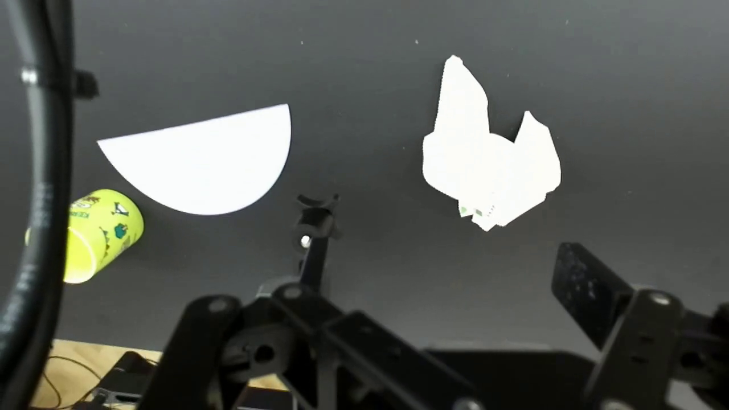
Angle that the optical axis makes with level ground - 64 degrees
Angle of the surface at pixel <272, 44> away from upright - 90 degrees
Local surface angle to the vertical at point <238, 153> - 90 degrees
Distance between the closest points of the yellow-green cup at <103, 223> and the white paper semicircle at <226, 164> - 0.02 m
